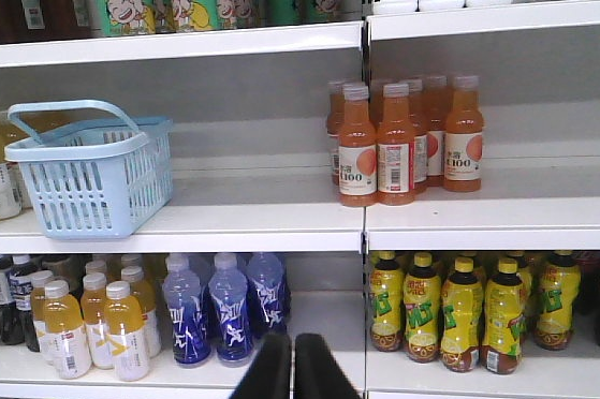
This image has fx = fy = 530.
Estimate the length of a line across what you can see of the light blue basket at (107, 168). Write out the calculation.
True size ≈ 25.7 cm
Opposite edges: (21, 170), (170, 168)
Size in the image = √((170 - 21)² + (170 - 168)²) = 149 px
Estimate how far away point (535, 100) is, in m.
1.021
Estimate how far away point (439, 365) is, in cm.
96.2
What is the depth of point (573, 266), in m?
0.926
